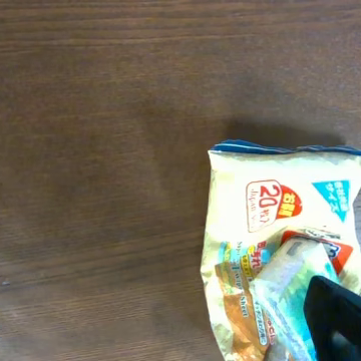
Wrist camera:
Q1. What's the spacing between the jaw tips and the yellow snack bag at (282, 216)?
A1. ~14.7 cm

